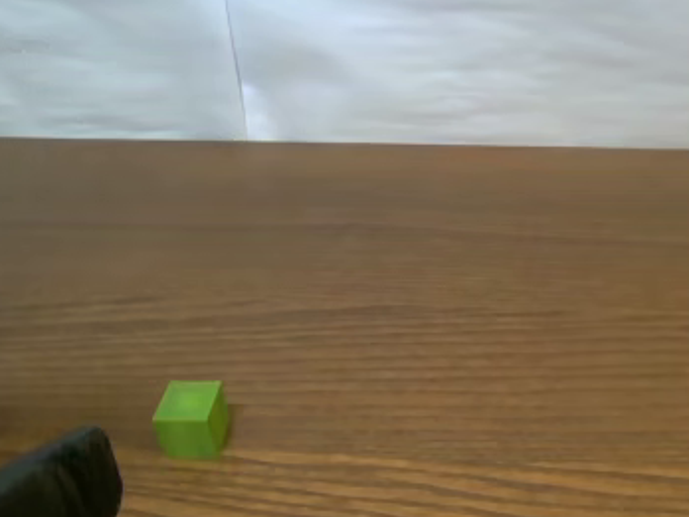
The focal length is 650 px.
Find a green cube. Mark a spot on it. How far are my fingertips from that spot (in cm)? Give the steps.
Where the fingertips would meet: pixel (432, 467), depth ≈ 9.9 cm
Green cube: pixel (193, 416), depth ≈ 30.7 cm
Forward = object depth − fingertip depth = 30.7 − 9.9 = 20.8 cm
Right of the fingertips ≈ -11.3 cm
Down from the fingertips ≈ 4.0 cm
Total distance = √(forward² + right² + down²) = √(20.8² + (-11.3)² + 4.0²) = 24.0 cm
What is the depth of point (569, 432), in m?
0.329
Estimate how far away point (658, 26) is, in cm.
56.2
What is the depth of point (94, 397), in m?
0.354
